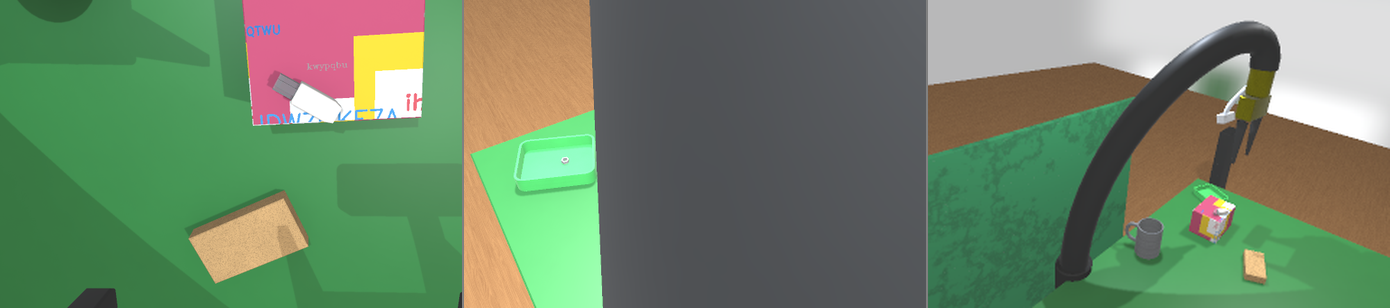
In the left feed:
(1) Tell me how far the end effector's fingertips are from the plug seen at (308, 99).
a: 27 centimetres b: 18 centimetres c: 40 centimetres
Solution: b
